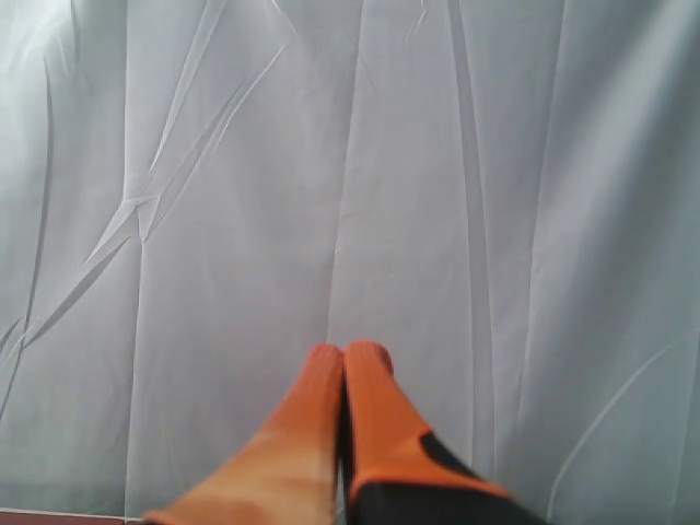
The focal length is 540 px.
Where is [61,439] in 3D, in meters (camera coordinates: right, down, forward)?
(-0.378, 0.263, 0.717)

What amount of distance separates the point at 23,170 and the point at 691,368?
3.025ft

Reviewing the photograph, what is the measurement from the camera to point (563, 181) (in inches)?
28.32

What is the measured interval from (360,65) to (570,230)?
35.3 cm

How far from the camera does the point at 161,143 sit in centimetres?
68.3

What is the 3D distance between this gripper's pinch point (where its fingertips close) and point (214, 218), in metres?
0.61

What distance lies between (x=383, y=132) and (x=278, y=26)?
18.5cm

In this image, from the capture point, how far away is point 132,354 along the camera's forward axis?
70.9 cm

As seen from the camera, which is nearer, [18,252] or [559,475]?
[18,252]

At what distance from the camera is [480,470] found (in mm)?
756

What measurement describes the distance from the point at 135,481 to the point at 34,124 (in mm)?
481

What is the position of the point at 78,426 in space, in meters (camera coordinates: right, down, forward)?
(-0.356, 0.245, 0.716)

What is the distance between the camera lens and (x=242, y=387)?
72.2cm

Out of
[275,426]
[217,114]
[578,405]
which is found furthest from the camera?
[578,405]

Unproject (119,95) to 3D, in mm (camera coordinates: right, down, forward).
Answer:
(-283, -178, 672)

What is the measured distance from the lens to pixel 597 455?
762mm

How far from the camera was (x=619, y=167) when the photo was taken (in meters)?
0.72

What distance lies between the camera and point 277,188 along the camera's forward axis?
69.8cm

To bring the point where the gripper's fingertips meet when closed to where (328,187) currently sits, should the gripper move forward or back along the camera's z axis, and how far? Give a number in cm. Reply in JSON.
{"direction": "forward", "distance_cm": 58.2}

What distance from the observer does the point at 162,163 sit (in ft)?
2.25

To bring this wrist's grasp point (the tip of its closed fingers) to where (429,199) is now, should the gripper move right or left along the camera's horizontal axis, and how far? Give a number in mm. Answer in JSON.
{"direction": "right", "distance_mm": 107}

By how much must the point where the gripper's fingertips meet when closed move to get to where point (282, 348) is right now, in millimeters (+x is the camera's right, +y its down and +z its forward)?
(-88, 113, 601)

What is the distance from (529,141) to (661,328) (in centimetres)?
31.7

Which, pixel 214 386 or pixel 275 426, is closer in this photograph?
pixel 275 426

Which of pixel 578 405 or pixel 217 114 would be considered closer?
pixel 217 114

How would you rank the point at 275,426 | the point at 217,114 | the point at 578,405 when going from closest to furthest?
the point at 275,426
the point at 217,114
the point at 578,405

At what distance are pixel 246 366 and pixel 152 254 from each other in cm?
19.2
